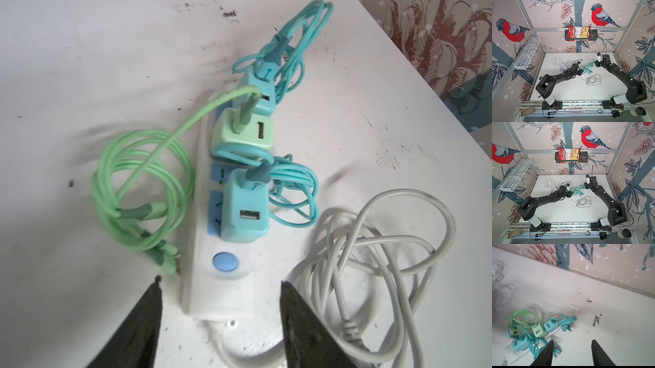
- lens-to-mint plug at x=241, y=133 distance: 6.2 inches
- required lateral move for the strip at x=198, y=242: left
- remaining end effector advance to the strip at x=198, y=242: 2.3 inches
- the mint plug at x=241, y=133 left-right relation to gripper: right
